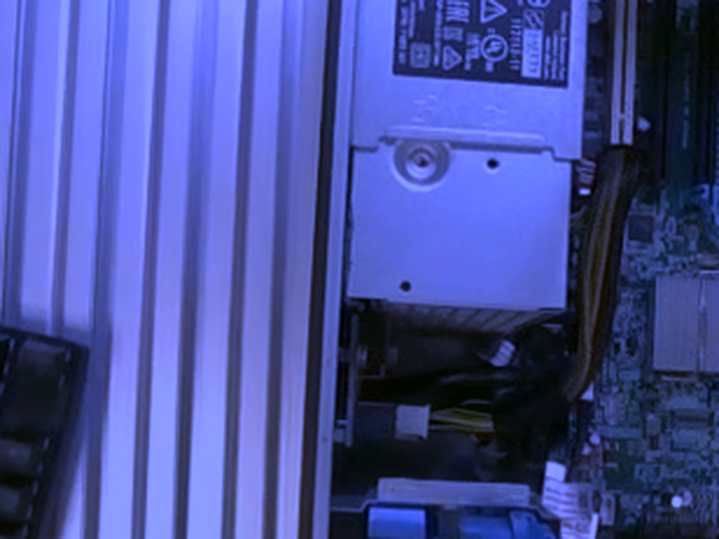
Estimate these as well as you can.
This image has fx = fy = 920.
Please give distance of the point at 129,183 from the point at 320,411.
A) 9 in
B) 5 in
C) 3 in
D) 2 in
A
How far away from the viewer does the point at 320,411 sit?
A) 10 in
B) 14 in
A
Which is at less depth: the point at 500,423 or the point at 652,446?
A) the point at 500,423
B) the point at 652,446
A
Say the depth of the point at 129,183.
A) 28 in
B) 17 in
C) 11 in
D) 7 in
B
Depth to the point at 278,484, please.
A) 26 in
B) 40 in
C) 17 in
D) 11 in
C
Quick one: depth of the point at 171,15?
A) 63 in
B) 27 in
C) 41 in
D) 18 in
D
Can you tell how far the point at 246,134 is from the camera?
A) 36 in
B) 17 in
B
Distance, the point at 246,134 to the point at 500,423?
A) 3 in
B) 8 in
B
